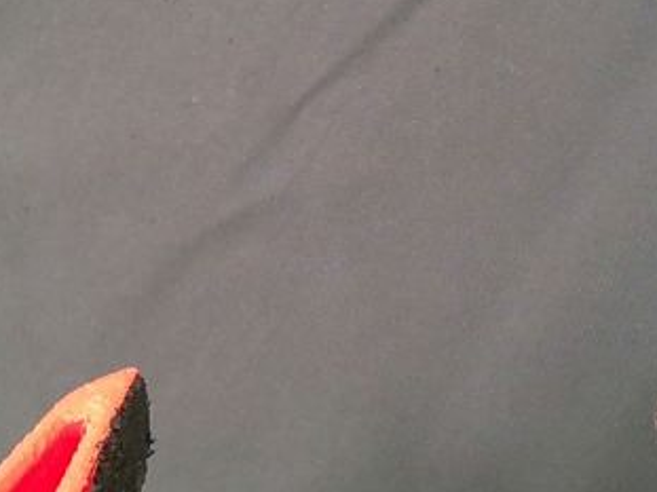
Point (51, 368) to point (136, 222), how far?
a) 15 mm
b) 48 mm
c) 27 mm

b)

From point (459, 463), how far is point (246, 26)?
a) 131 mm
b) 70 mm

a)

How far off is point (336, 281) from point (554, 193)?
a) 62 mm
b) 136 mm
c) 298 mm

a)

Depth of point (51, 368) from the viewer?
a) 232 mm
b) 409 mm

a)

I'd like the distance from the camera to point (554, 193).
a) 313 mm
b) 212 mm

b)

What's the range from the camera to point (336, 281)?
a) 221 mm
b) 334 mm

a)

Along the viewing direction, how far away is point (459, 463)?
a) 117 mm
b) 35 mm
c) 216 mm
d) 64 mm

c)

